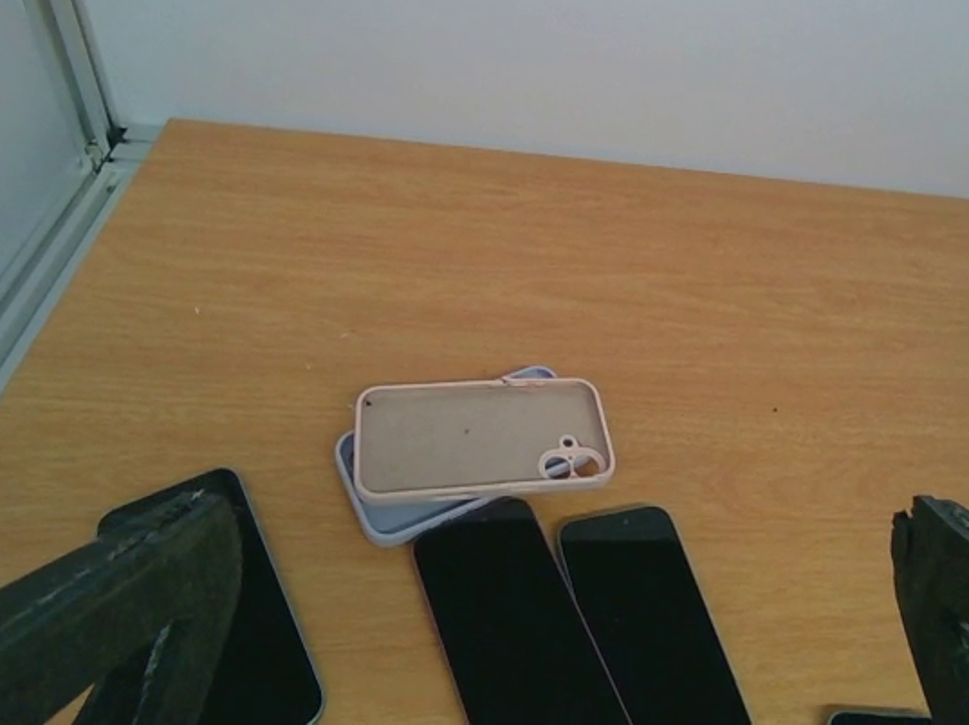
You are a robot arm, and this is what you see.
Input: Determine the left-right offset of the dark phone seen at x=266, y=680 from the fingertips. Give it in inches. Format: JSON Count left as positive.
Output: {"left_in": 5.5}
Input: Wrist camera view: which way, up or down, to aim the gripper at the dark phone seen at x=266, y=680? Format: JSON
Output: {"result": "down"}
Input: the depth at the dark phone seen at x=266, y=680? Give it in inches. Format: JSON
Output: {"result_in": 12.7}
